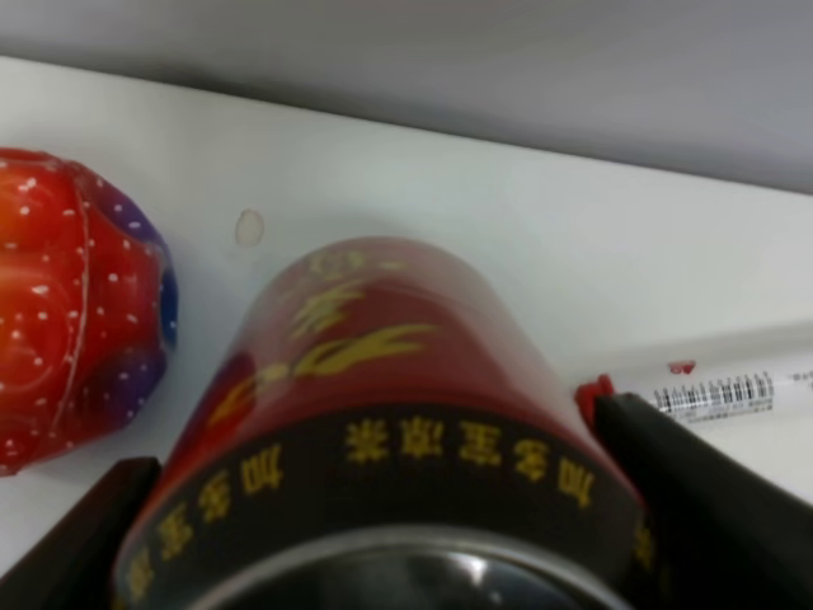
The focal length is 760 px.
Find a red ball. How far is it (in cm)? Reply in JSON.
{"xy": [71, 318], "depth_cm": 14.0}
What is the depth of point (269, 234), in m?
0.218
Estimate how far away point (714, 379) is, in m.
0.191
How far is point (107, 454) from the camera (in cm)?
20.1
